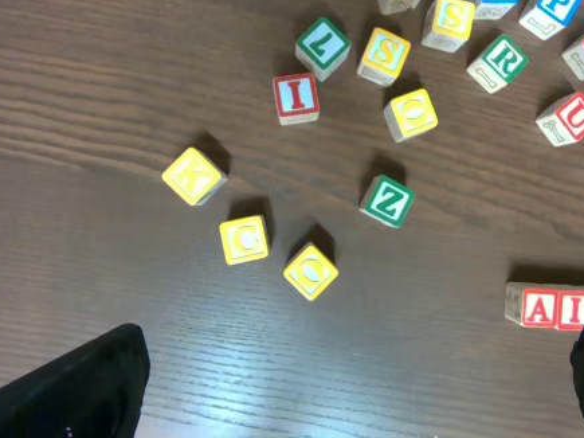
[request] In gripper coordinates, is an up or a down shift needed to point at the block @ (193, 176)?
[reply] In the tool frame, pointing straight at the block @ (193, 176) requires the gripper to move down.
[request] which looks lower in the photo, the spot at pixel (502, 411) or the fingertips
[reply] In the photo, the spot at pixel (502, 411) appears lower than the fingertips.
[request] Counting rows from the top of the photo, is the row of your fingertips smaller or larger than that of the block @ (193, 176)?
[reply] The row number is larger for the fingertips.
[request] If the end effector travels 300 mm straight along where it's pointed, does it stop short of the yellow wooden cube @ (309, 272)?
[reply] No.
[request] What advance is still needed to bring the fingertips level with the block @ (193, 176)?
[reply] Estimated 21 cm.
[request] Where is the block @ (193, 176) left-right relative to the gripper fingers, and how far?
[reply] 11 cm left to line up with the block @ (193, 176).
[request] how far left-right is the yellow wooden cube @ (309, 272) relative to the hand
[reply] Approximately 3 cm left.
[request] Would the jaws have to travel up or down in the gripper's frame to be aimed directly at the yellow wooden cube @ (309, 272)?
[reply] In the tool frame, the vertical direction toward the yellow wooden cube @ (309, 272) is down.
